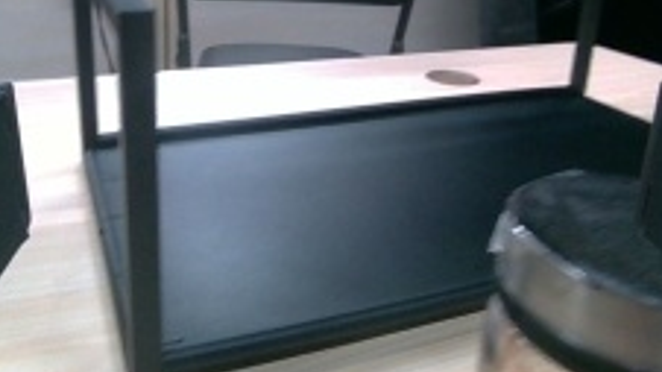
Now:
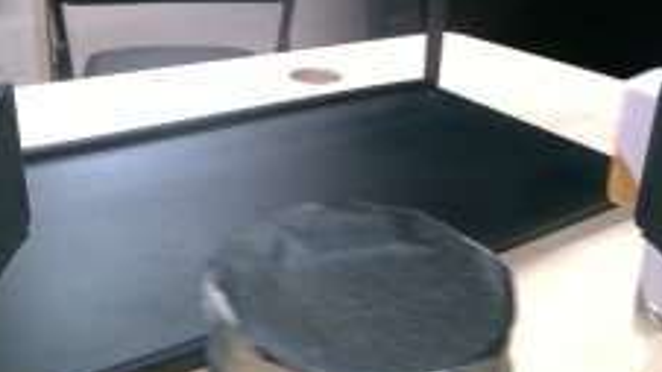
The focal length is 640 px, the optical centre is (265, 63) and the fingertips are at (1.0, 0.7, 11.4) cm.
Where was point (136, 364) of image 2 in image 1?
[313, 326]
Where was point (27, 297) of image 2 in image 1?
[198, 258]
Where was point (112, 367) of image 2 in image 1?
[290, 326]
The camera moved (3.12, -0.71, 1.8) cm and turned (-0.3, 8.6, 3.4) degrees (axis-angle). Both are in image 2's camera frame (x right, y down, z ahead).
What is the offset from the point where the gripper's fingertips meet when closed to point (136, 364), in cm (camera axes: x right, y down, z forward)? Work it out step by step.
In image 1: (313, 326)
Lens distortion: small
With the camera's turn undone = (313, 326) rotated by (0.3, -8.6, -3.4) degrees = (232, 321)
Shift in x = 232 - 136 = 96 px
Pixels from centre = 232 - 265 = -33 px
Depth = (focal length · move right - pixels from centre · move ahead) / shift = (640 · 3.12 - (-33) · 1.8) / 96 = (1996.8 - (-59.4)) / 96 = 2056.2 / 96 = 21.4 cm
Right of the camera = (x - centre x) · depth / focal length = (136 - 265) · 21.4 / 640 = -4.3 cm
Down from the camera = (y - centre y) · depth / focal length = (364 - 63) · 21.4 / 640 = 10.1 cm
From the fingertips = (right, down, depth) - fingertips = (-4.3, 10.1, 21.4) - (1.0, 0.7, 11.4) = (-5.3, 9.4, 10.0) cm
Between the fingers? no
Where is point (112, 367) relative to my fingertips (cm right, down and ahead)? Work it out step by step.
In image 1: (290, 326)
Lens distortion: small
With the camera's turn undone = (290, 326) rotated by (0.3, -8.6, -3.4) degrees = (209, 324)
Shift in x = 209 - 112 = 97 px
Pixels from centre = 209 - 265 = -56 px
Depth = (focal length · move right - pixels from centre · move ahead) / shift = (640 · 3.12 - (-56) · 1.8) / 97 = (1996.8 - (-100.8)) / 97 = 2097.6 / 97 = 21.6 cm
Right of the camera = (x - centre x) · depth / focal length = (112 - 265) · 21.6 / 640 = -5.2 cm
Down from the camera = (y - centre y) · depth / focal length = (367 - 63) · 21.6 / 640 = 10.3 cm
From the fingertips = (right, down, depth) - fingertips = (-5.2, 10.3, 21.6) - (1.0, 0.7, 11.4) = (-6.2, 9.6, 10.2) cm
Between the fingers? no
